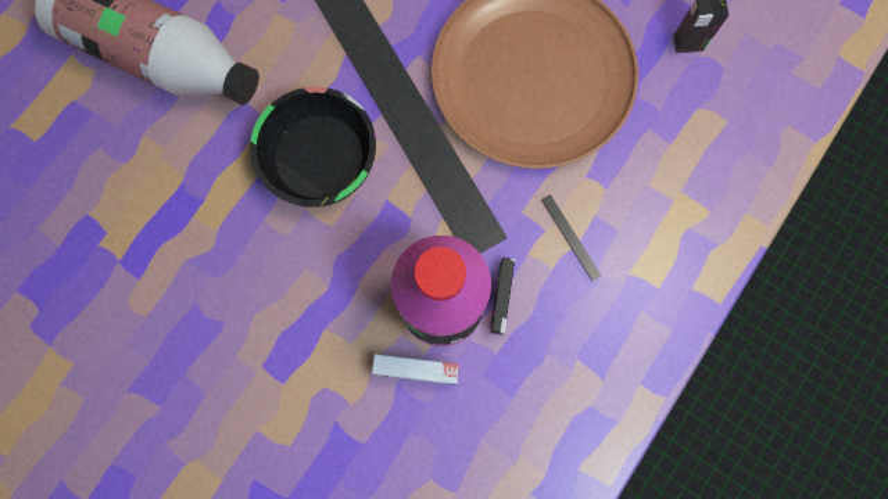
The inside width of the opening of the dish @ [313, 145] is 8.6 cm.
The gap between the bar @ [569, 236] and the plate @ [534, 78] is 2.0 cm.
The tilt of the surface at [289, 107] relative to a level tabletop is 73°.
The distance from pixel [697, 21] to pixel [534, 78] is 12.9 cm.
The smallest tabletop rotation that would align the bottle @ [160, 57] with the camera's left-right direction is 26°.
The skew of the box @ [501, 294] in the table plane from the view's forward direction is 10°.
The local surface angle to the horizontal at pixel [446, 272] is 0°.
